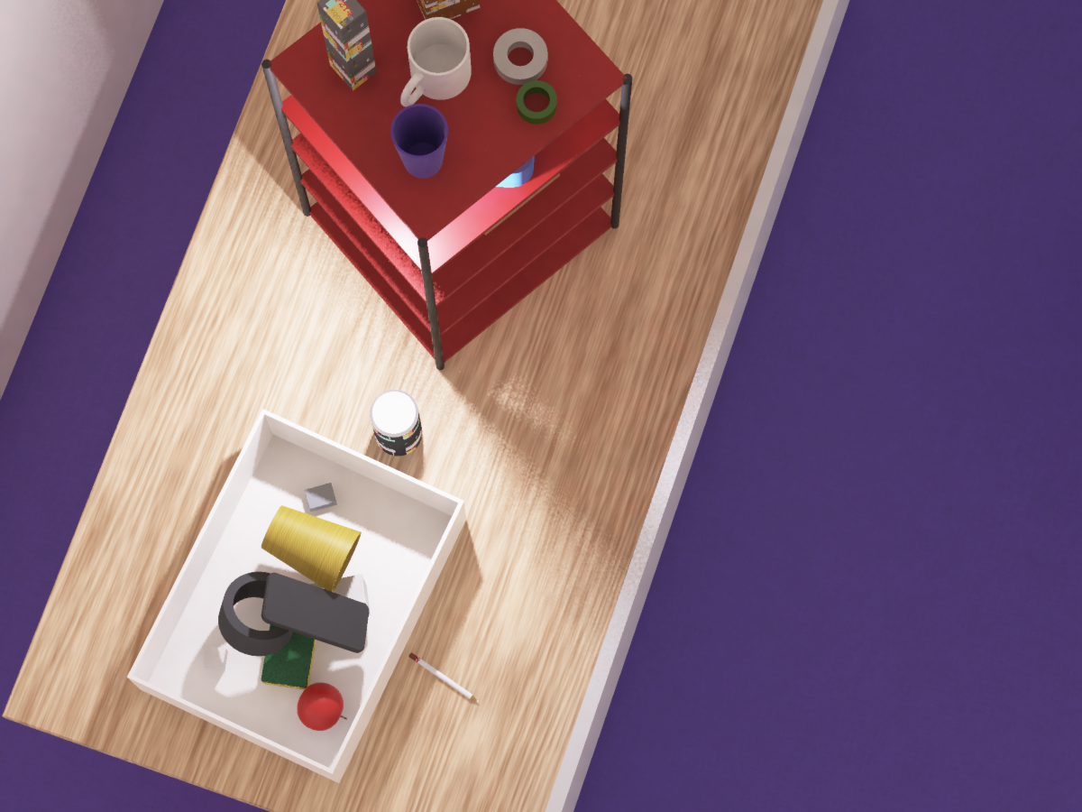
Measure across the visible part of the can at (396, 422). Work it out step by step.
True span ≈ 6.4 cm
Endpoints: (372, 427), (419, 418)
Span in pixels = √((419 − 372)² + (427 − 418)²) = 48 px
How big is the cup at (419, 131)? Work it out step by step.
True span ≈ 8.3 cm
Endpoints: (407, 106), (438, 170)
Span in pixels = √((438 − 407)² + (170 − 106)²) = 71 px
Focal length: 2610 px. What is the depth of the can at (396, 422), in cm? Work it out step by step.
Depth = focal length × true span ÷ span in pixels = 2610 × 6.4 ÷ 48 = 348.0 cm
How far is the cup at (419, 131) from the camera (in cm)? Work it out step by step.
Depth = focal length × true span ÷ span in pixels = 2610 × 8.3 ÷ 71 = 305.1 cm
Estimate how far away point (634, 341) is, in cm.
366.9
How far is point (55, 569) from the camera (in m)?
4.219
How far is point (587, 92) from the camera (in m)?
3.155
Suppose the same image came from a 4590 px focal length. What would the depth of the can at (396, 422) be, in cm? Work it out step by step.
Depth = focal length × true span ÷ span in pixels = 4590 × 6.4 ÷ 48 = 612.0 cm
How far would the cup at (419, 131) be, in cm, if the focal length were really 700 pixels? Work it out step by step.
Depth = focal length × true span ÷ span in pixels = 700 × 8.3 ÷ 71 = 81.8 cm
